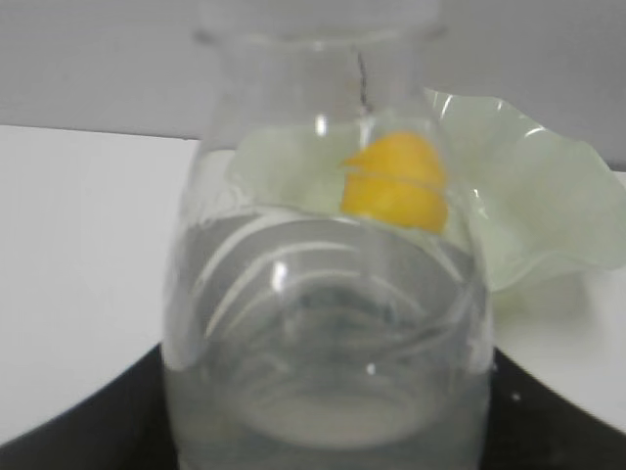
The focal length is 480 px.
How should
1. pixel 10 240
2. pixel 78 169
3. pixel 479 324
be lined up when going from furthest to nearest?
pixel 78 169
pixel 10 240
pixel 479 324

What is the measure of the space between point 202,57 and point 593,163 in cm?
26.5

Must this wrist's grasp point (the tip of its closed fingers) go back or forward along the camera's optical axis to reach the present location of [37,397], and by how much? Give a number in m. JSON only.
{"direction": "forward", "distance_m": 0.071}

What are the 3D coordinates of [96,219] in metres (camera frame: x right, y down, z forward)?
(-0.129, 0.002, 0.288)

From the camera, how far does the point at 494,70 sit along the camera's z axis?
0.34 meters

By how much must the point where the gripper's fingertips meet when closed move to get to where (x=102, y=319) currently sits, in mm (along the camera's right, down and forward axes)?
(-101, 12, 105)

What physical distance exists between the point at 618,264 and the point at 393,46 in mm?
204

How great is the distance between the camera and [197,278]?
0.815 ft

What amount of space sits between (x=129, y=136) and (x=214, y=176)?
0.10m

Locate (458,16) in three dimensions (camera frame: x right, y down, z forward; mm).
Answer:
(96, -133, 322)

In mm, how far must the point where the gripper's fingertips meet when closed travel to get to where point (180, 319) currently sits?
124

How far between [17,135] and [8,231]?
0.13 metres

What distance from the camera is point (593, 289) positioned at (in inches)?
10.48

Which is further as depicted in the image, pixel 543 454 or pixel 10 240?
pixel 10 240

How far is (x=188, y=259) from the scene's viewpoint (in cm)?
26.1

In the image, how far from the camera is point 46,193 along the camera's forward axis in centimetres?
30.8

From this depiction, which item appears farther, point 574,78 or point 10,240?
point 574,78

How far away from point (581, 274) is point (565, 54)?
0.524ft

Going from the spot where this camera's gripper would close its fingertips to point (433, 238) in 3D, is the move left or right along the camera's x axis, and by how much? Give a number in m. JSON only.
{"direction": "right", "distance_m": 0.068}

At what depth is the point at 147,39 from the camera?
1.132 feet

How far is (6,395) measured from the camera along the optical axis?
190 mm

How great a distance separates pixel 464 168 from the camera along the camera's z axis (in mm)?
335

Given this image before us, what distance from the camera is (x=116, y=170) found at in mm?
336

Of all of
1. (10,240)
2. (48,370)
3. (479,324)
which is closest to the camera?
(48,370)

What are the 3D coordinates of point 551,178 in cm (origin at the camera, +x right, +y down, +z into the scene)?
(14.3, -2.3, 29.1)

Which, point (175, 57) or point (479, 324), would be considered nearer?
point (479, 324)

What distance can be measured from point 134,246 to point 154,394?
0.665ft
